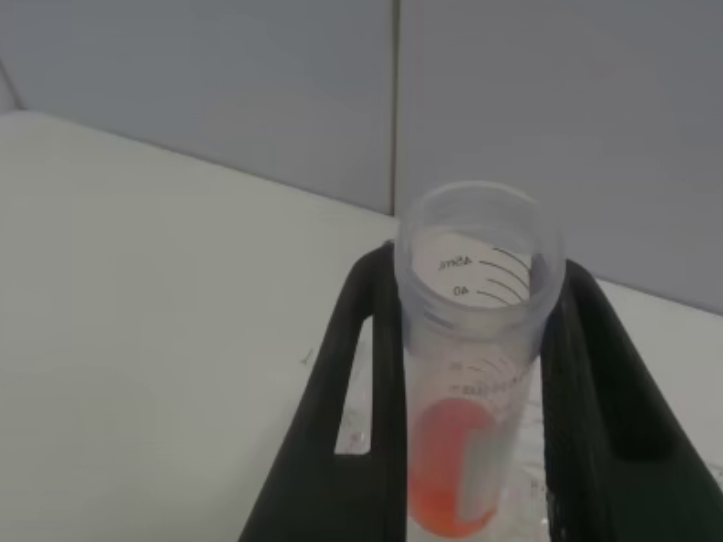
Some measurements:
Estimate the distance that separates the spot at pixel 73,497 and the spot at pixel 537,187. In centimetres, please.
approximately 33.4 cm
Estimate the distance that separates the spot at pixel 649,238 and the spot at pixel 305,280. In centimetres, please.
approximately 24.0 cm
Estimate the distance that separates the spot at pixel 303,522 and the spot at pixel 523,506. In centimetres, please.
approximately 25.4 cm
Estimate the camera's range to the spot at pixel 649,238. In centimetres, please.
approximately 38.7 cm
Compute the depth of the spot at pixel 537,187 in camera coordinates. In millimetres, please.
approximately 404 mm
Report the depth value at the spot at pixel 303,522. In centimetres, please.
approximately 7.1 cm
